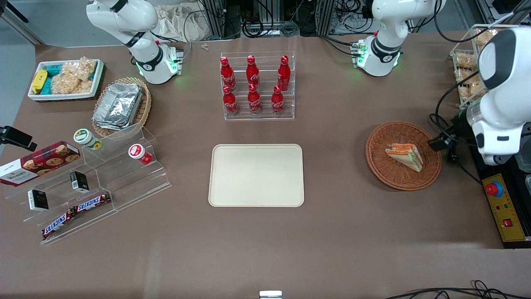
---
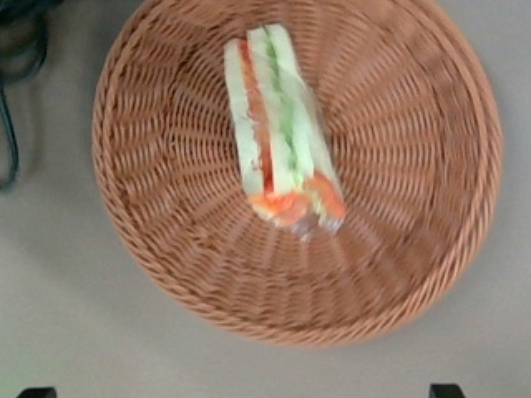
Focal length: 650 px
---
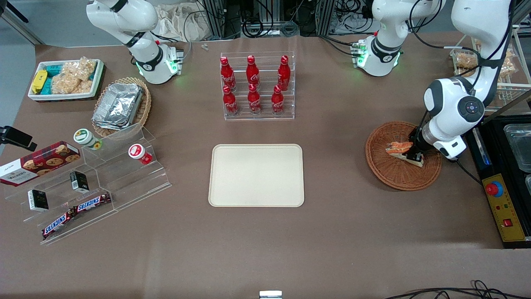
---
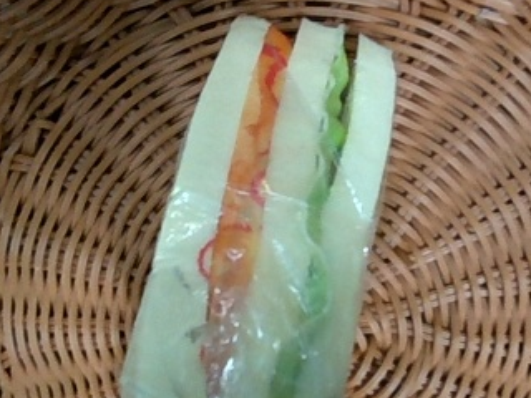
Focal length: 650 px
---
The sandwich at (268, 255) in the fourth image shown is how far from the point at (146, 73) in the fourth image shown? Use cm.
8.7 centimeters
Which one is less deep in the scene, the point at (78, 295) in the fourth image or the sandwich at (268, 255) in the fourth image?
the sandwich at (268, 255) in the fourth image
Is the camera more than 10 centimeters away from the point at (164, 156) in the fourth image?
yes
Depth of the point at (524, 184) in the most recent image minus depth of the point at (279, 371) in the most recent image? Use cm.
6.5 centimeters
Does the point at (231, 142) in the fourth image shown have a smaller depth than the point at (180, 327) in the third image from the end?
yes
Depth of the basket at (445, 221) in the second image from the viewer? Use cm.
46.2 centimeters
